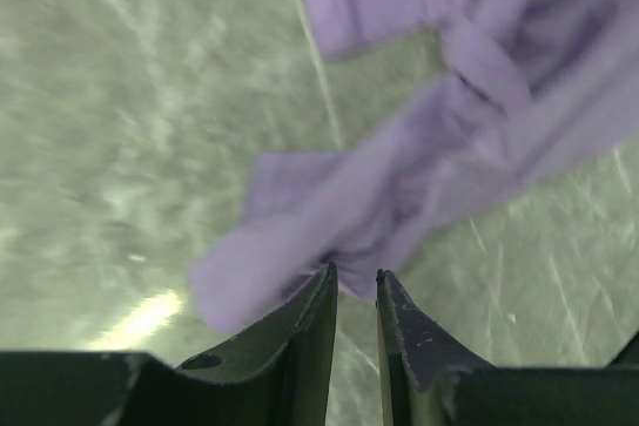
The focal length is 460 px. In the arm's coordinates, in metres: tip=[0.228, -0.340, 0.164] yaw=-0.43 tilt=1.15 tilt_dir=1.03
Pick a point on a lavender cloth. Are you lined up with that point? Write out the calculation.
Lavender cloth: pixel (567, 33)
Spot straight below the gripper: (306, 307)
Error right in the picture ≈ 0.187 m
Error up in the picture ≈ 0.213 m
Picture right, in the arm's axes = (cos(yaw), sin(yaw)) = (cos(-0.43), sin(-0.43)) = (0.909, -0.417)
Picture up, in the arm's axes = (-sin(yaw), cos(yaw)) = (0.417, 0.909)
Move = error right * picture right + error up * picture up = 0.187 * (0.909, -0.417) + 0.213 * (0.417, 0.909) = (0.259, 0.116) m
Target = tip + move = (0.228, -0.340) + (0.259, 0.116) = (0.487, -0.224) m
Length of the move = sqrt(0.259^2 + 0.116^2) = 0.284 m
Lined up (within 0.02 m)? 0.284 >= 0.02, so no
